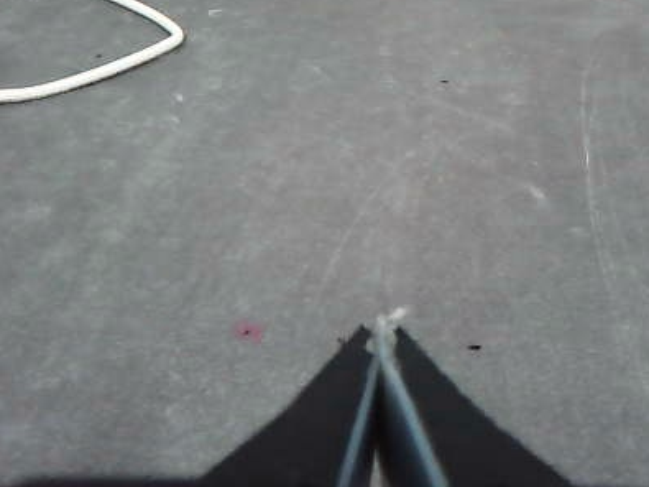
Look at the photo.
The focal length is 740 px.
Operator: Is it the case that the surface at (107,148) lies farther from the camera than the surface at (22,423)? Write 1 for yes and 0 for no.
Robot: 1
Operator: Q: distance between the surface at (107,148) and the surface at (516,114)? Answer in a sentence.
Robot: Measured in 3D, the distance from the surface at (107,148) to the surface at (516,114) is 239mm.
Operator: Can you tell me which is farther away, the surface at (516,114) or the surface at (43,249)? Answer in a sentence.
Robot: Between the surface at (516,114) and the surface at (43,249), the more distant from the lens is the surface at (516,114).
